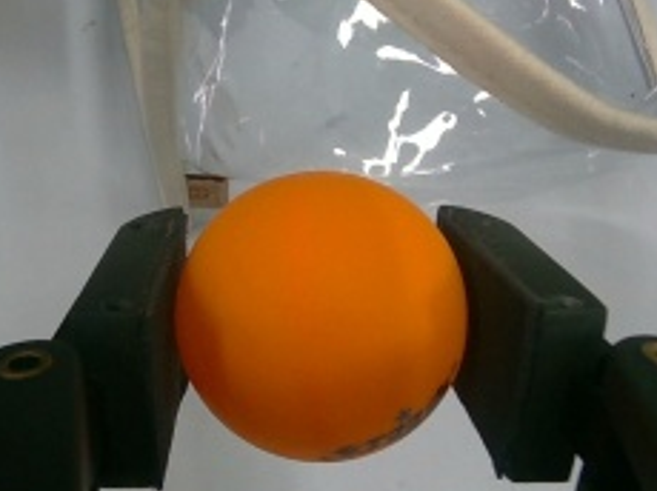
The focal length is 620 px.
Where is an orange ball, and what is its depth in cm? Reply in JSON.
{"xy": [321, 295], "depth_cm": 8.4}
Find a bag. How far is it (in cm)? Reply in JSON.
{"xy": [484, 78], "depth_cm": 9.8}
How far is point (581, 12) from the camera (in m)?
0.30
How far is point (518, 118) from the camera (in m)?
0.30
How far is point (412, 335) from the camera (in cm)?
8.4
